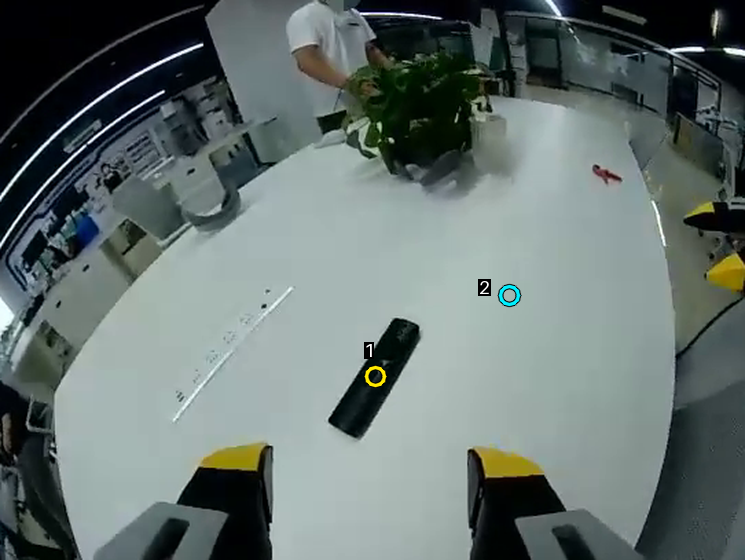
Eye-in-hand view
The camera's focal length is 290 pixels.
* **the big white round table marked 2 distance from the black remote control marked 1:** 20.1cm.
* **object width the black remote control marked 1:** 4.0cm.
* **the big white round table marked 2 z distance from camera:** 35.1cm.
